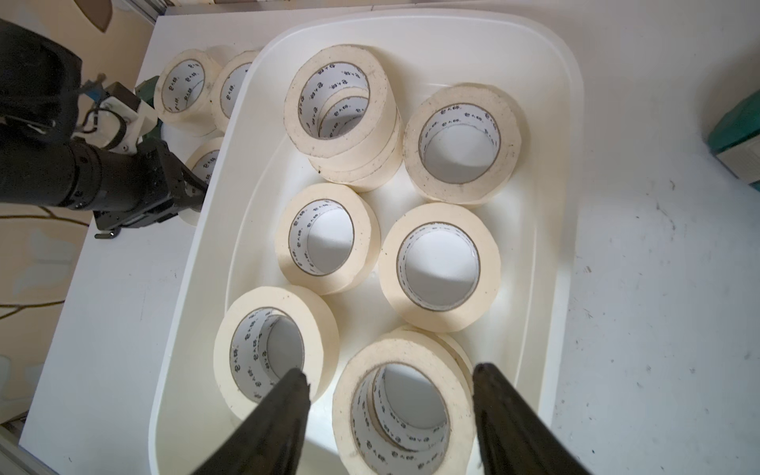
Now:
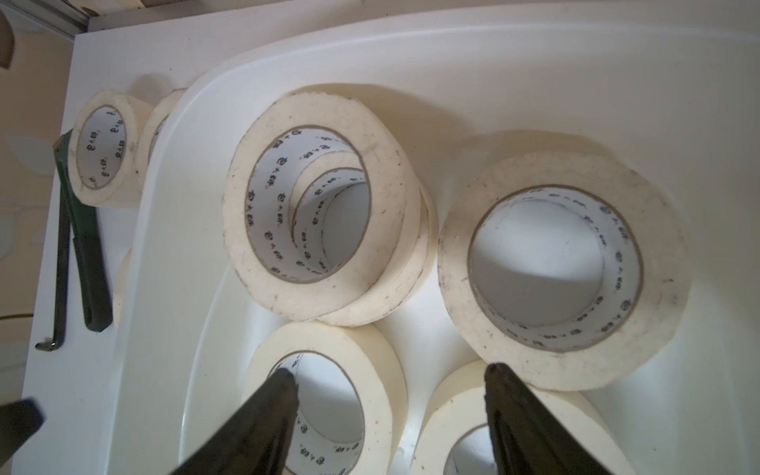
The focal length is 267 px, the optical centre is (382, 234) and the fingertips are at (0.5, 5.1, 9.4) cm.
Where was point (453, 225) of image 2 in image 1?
[412, 124]
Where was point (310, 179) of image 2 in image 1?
[333, 102]
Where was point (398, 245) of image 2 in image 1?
[382, 121]
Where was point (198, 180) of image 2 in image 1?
[267, 93]
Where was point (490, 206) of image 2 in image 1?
[432, 114]
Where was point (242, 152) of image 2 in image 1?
[299, 75]
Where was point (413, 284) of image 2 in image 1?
[389, 158]
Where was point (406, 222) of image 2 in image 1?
[387, 111]
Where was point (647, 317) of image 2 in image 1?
[501, 163]
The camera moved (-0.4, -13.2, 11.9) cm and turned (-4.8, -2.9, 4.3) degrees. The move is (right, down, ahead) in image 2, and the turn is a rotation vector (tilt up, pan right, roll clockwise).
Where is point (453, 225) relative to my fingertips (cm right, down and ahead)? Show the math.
In image 1: (412, 124)
Lens distortion: small, but non-square pixels can throw off triangulation
Depth ≈ 15.8 cm
Right of the camera = (x − centre x) × depth / focal length = (453 − 382) × 15.8 / 267 = 4.2 cm
Down from the camera = (y − centre y) × depth / focal length = (225 − 234) × 15.8 / 267 = -0.5 cm
From the fingertips = (right, down, depth) − fingertips = (4.2, -0.5, 15.8) − (0.5, 5.1, 9.4) = (3.7, -5.6, 6.4) cm
Would closing now pinch that exact spot? no
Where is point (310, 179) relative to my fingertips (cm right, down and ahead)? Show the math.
In image 1: (333, 102)
Lens distortion: small, but non-square pixels can throw off triangulation
Depth ≈ 18.6 cm
Right of the camera ≈ -5.0 cm
Down from the camera ≈ -3.6 cm
From the fingertips = (right, down, depth) − fingertips = (-5.0, -3.6, 18.6) − (0.5, 5.1, 9.4) = (-5.5, -8.7, 9.2) cm
Would closing now pinch that exact spot? no
